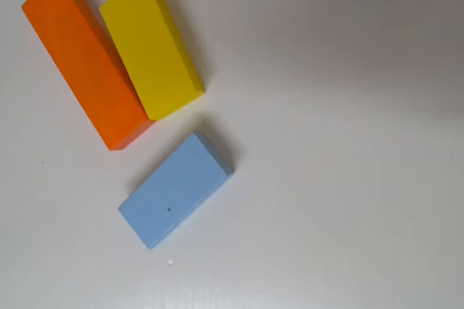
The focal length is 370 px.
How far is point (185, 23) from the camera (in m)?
0.200
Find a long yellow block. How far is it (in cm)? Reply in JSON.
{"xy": [167, 83], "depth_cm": 19.4}
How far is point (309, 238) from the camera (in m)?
0.198
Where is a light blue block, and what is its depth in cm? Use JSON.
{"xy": [193, 172], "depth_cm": 19.5}
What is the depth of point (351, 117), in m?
0.186
